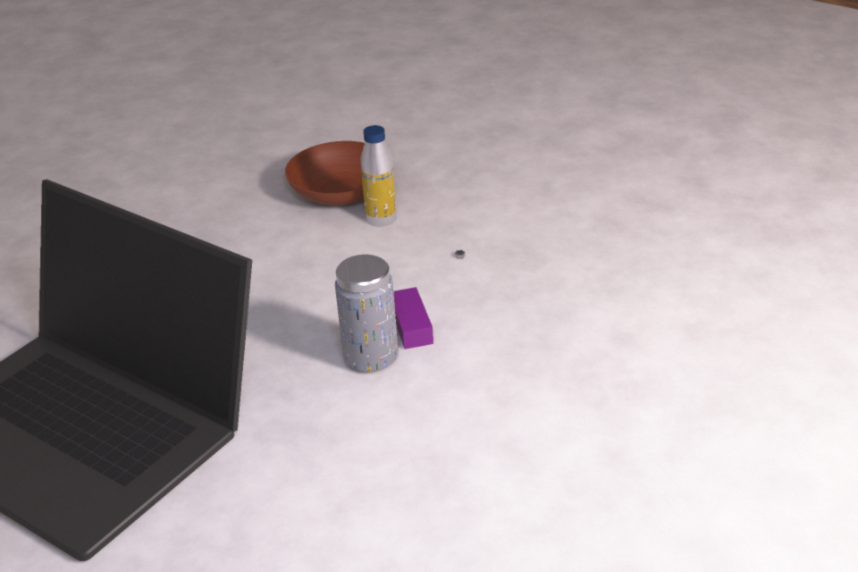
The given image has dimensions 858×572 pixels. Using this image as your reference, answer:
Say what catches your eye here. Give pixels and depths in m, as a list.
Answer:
- laptop (118,371): 1.457 m
- bowl (328,172): 1.849 m

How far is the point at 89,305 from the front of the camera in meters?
1.460

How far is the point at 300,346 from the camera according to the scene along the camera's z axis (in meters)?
1.507

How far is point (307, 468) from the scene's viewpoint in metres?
1.325

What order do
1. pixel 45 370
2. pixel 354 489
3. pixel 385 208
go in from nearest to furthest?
1. pixel 354 489
2. pixel 45 370
3. pixel 385 208

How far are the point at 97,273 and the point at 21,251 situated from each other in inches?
13.44

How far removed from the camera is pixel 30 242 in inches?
68.48

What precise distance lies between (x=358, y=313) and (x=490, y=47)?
97.0cm

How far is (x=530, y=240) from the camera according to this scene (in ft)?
5.510

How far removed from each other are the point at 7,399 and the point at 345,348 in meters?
0.409

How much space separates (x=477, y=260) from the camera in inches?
64.79

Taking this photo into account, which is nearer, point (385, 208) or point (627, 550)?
point (627, 550)

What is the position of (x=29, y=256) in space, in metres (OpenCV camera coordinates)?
(-0.574, -0.043, 1.710)

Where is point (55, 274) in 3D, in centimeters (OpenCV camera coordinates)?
(-46.6, -1.4, 148.5)

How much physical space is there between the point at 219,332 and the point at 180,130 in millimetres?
758

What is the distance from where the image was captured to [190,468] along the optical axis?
132.1cm

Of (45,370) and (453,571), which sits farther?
(45,370)

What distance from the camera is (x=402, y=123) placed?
1.988m
